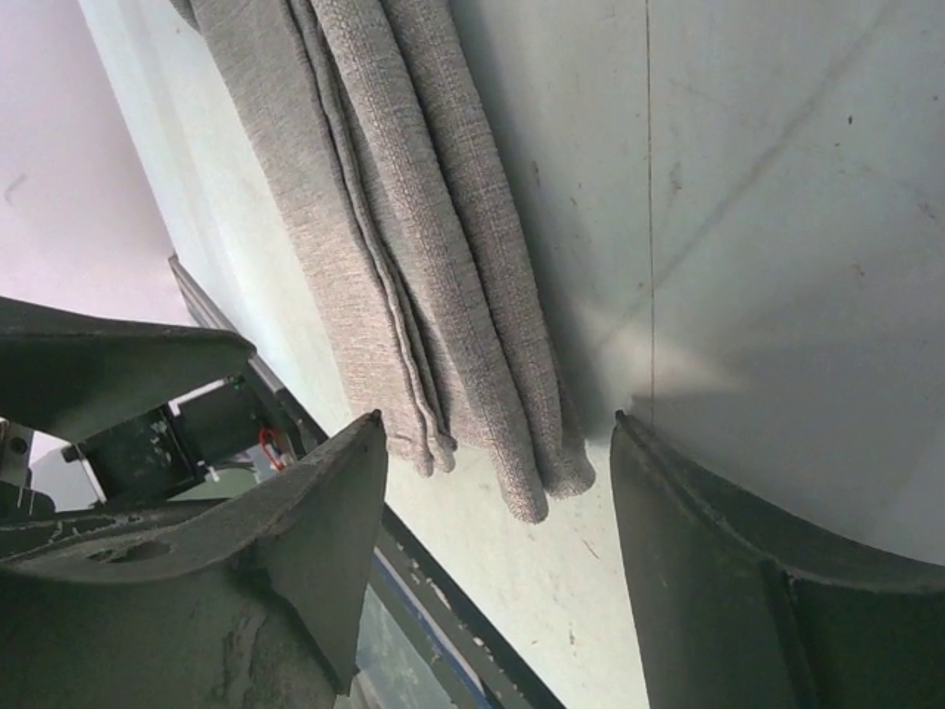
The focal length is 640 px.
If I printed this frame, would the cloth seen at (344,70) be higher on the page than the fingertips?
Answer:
Yes.
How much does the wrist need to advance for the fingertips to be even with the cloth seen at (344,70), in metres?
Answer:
0.059 m.
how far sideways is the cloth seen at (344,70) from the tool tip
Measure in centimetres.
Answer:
Should be 3.4 cm to the left.
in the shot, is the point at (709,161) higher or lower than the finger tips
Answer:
In the shot, the point at (709,161) appears higher than the finger tips.
